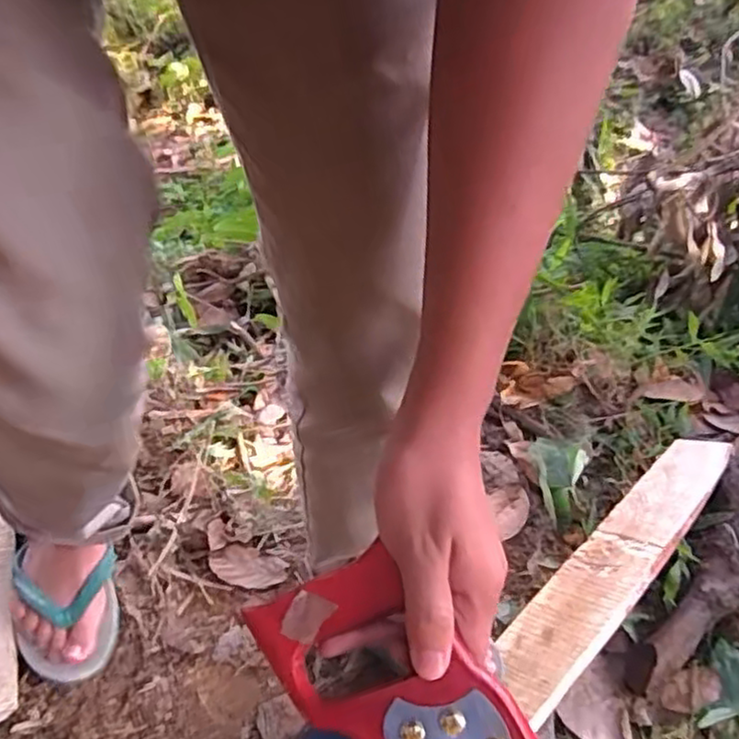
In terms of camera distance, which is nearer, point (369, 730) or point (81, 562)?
point (369, 730)

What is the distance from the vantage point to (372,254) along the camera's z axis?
43.6cm

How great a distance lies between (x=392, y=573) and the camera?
1.125 ft

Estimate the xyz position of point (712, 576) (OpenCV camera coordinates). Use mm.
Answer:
(406, 247, 782)

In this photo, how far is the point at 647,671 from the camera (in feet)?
2.385

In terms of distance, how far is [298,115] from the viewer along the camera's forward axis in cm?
43.9

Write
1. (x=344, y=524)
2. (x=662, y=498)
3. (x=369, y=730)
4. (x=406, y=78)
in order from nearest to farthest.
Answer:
(x=369, y=730) → (x=406, y=78) → (x=344, y=524) → (x=662, y=498)

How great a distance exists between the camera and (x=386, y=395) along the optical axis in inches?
19.14

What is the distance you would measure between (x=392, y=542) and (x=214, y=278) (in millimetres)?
1243

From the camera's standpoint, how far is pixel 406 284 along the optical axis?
443 mm

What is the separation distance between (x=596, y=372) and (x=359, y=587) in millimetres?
941

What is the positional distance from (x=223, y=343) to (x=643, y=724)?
998 millimetres

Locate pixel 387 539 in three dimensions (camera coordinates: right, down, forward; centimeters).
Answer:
(1.0, 8.6, 34.2)

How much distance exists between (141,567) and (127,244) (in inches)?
19.97

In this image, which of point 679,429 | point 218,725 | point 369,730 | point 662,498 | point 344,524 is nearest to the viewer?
point 369,730

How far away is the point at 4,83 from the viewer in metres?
0.384

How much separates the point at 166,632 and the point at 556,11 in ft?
2.360

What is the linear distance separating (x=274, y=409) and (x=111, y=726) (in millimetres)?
538

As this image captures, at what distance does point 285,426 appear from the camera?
3.702 ft

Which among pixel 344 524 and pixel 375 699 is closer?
pixel 375 699

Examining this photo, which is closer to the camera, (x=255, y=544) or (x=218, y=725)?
(x=218, y=725)

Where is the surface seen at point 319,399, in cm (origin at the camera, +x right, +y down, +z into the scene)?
(-3.6, 2.7, 55.0)

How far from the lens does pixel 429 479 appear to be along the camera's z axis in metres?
0.340
